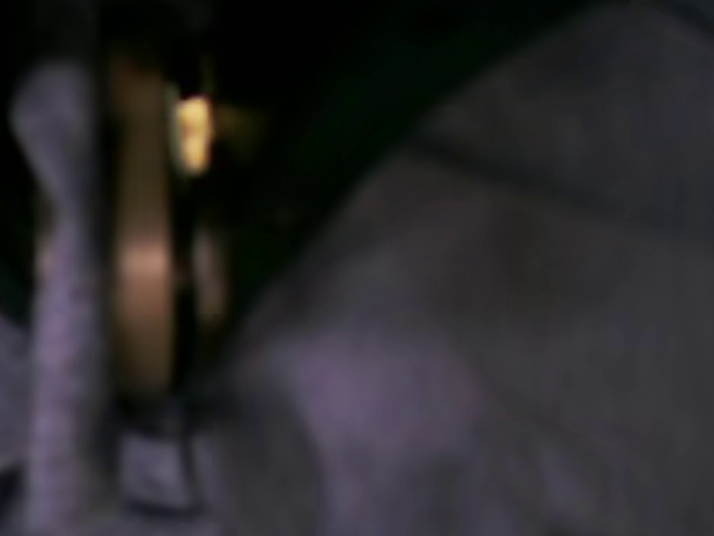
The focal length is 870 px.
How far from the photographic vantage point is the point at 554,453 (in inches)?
7.10

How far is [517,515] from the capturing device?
0.169 meters

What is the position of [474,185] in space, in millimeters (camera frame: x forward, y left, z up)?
(180, -22, 16)

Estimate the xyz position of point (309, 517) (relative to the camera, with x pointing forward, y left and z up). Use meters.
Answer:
(0.145, 0.007, -0.040)

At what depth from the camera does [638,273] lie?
0.204 m

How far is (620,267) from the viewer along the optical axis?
0.202 meters

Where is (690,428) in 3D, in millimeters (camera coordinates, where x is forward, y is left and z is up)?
(212, -67, -34)

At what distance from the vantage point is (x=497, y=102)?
0.587 ft

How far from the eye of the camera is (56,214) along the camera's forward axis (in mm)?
90

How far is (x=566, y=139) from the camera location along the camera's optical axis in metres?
0.195

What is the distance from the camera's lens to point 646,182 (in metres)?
0.214

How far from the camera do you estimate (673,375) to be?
208 mm
